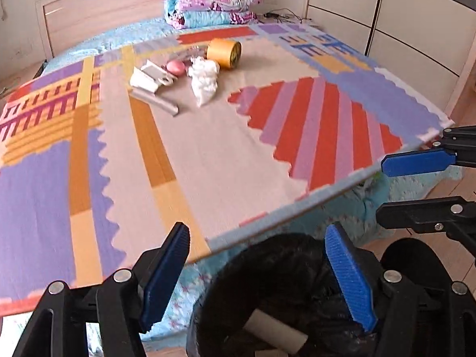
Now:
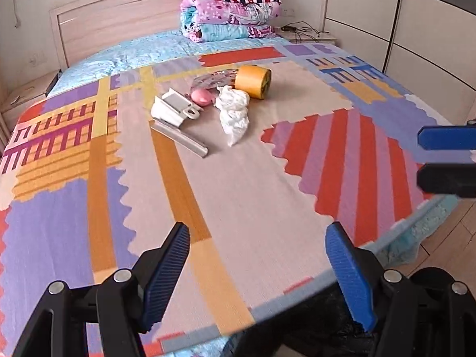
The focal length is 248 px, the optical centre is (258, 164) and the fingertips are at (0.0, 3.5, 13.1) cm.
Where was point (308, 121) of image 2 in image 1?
[273, 87]
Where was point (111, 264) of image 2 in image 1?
[87, 206]
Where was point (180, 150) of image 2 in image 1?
[154, 111]
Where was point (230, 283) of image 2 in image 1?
[190, 217]
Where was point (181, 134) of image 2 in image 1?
[155, 98]
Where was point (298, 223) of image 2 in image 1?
[257, 168]
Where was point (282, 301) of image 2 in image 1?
[237, 233]
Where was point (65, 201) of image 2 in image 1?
[50, 160]
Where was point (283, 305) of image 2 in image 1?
[237, 237]
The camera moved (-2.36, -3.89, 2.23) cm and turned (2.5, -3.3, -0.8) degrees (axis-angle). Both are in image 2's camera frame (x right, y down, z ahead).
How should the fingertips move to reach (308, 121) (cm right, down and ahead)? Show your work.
In image 1: (273, 87)
Lens distortion: too large to triangulate
Estimated depth ≈ 33.1 cm
Right of the camera ≈ 6.8 cm
Down from the camera ≈ -5.9 cm
From the fingertips = (right, down, depth) - fingertips = (6.8, -5.9, 33.1) - (0.0, 3.5, 13.1) = (6.8, -9.4, 20.0) cm
Between the fingers? no
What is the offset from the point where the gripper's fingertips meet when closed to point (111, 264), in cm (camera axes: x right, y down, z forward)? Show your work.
In image 1: (87, 206)
Lens distortion: too large to triangulate
Estimated depth ≈ 17.2 cm
Right of the camera ≈ -12.6 cm
Down from the camera ≈ 8.5 cm
From the fingertips = (right, down, depth) - fingertips = (-12.6, 8.5, 17.2) - (0.0, 3.5, 13.1) = (-12.6, 5.0, 4.1) cm
Between the fingers? no
